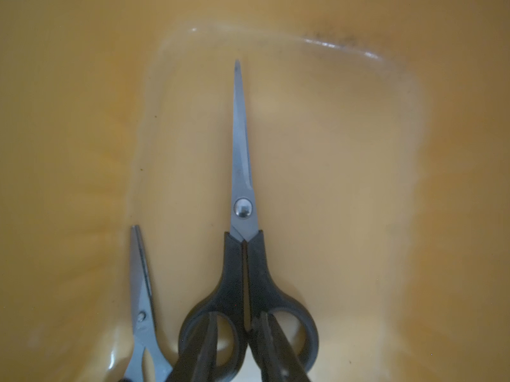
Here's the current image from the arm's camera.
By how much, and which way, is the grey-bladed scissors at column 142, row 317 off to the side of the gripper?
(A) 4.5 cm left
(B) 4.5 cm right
(A) 4.5 cm left
